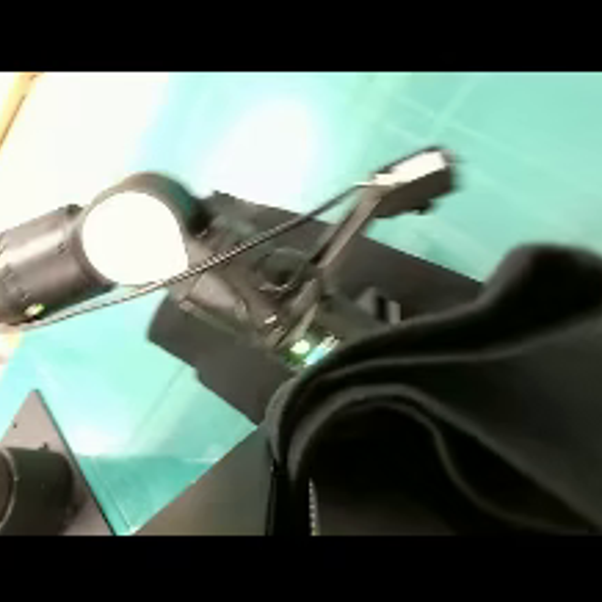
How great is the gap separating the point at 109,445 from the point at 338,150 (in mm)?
396

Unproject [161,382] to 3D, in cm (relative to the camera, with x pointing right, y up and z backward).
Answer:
(-14.6, -8.5, -65.1)

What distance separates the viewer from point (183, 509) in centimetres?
11.1

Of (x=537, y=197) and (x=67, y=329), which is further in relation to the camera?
(x=67, y=329)

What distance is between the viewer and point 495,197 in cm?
47.3

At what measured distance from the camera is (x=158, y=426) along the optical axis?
639 mm

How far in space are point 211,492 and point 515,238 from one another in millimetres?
387

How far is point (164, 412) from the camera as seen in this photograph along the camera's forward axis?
638 mm

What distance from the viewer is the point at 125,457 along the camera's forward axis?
0.661 metres

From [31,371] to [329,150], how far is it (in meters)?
0.500

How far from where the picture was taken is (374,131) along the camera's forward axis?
56.0 cm

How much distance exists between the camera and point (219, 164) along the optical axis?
0.684 metres

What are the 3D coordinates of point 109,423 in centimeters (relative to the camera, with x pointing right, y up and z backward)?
(-21.4, -13.7, -68.9)

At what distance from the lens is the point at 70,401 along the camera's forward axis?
2.440ft

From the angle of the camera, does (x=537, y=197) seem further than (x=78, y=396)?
No

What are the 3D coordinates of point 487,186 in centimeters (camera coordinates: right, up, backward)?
(13.6, 8.4, -48.0)

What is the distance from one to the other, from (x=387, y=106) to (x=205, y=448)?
1.147ft

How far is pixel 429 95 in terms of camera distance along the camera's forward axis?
53.0cm

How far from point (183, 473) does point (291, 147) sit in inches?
13.12

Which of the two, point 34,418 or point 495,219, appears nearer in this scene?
point 495,219

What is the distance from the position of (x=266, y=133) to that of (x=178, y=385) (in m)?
0.270
